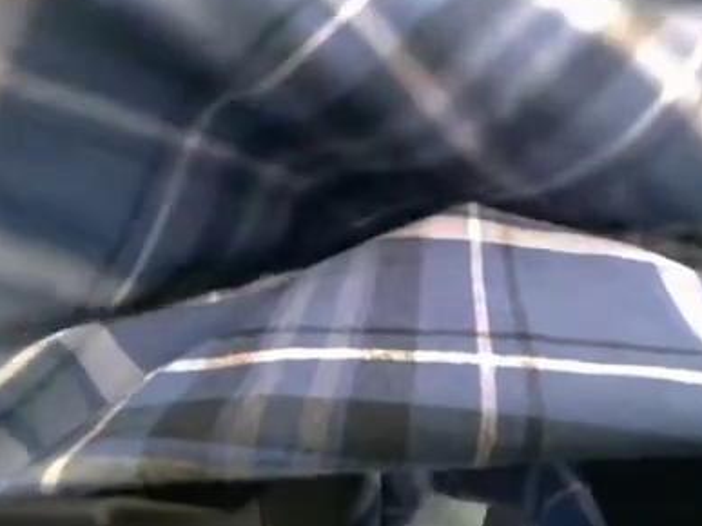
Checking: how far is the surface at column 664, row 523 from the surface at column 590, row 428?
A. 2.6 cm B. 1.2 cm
A.
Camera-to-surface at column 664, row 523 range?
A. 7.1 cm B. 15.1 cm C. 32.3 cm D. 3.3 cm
A.
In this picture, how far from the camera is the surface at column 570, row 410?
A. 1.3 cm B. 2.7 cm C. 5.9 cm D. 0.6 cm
C.
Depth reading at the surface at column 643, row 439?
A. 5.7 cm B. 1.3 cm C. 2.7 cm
A.
